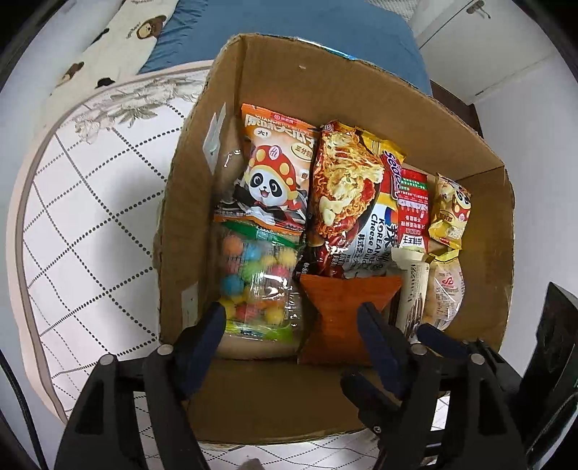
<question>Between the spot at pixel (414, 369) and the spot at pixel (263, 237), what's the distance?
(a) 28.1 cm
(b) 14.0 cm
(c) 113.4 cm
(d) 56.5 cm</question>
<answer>b</answer>
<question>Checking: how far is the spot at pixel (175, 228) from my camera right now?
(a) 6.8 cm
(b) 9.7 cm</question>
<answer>b</answer>
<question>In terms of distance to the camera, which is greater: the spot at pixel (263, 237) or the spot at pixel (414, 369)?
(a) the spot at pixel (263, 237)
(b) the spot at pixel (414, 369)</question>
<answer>a</answer>
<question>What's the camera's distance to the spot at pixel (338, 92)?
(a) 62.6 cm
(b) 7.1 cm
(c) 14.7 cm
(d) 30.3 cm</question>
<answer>c</answer>
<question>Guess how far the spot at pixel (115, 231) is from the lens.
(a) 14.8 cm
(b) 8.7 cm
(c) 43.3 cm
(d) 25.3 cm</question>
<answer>a</answer>
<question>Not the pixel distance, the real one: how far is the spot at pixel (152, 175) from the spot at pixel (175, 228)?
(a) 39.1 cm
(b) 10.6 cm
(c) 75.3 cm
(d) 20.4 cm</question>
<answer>b</answer>
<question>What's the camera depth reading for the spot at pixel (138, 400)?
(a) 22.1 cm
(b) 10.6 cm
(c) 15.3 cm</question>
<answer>c</answer>
